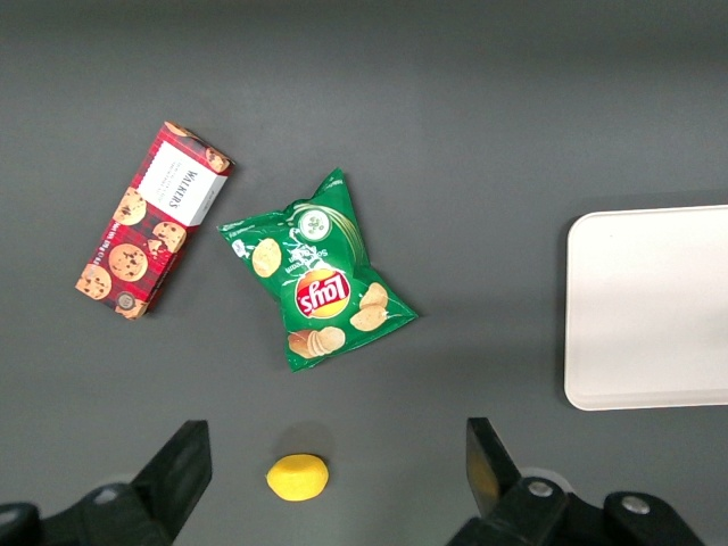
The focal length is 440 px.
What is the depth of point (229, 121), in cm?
51.4
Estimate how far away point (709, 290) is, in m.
0.548
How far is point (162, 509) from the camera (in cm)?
11.0
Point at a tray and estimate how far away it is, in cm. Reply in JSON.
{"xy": [645, 270], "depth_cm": 54.4}
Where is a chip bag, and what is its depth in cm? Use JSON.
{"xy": [304, 249], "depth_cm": 49.6}
